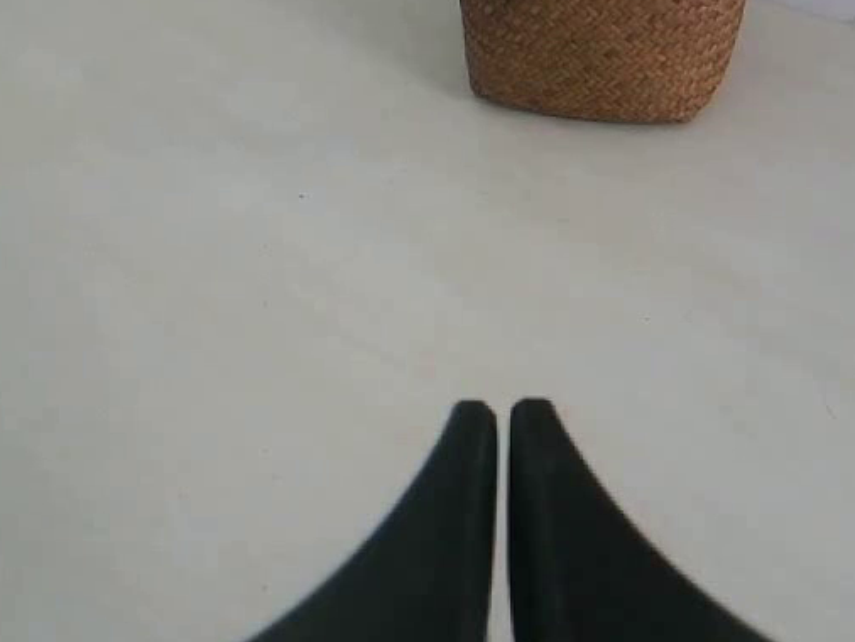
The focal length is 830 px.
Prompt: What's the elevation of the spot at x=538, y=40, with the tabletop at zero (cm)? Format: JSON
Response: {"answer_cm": 7}

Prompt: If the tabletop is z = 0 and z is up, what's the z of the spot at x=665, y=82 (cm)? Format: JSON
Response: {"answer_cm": 4}

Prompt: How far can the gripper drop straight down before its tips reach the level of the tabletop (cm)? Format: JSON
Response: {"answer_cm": 24}

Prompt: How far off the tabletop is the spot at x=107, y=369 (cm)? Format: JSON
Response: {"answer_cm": 0}

